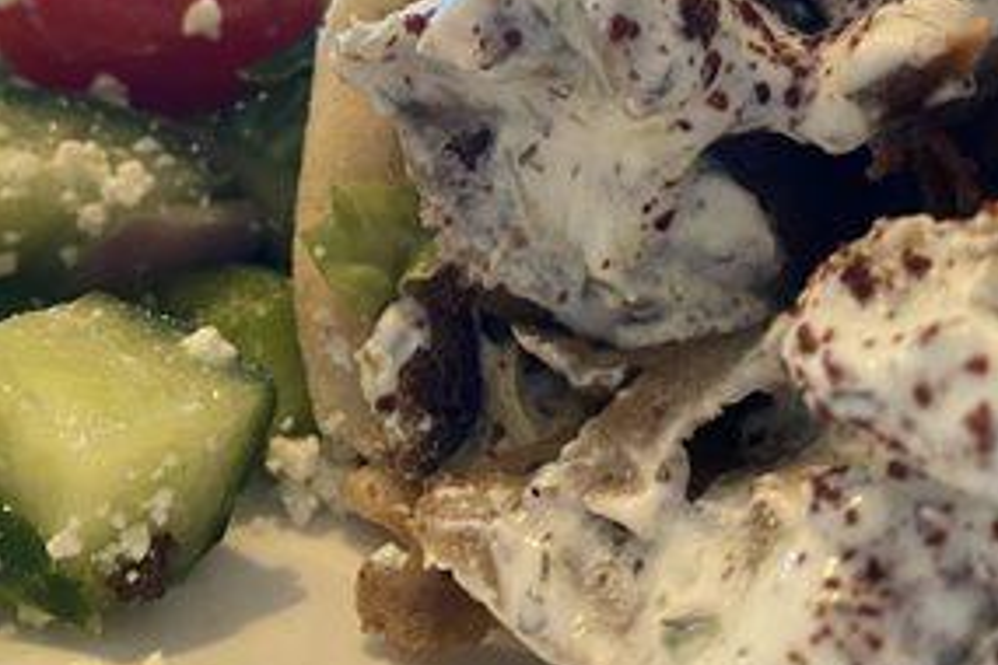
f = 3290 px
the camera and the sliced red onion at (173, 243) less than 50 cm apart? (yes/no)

yes

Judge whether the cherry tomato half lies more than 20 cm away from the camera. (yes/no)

yes

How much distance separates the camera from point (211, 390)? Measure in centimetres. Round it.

23 cm

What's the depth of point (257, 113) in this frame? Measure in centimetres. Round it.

26 cm

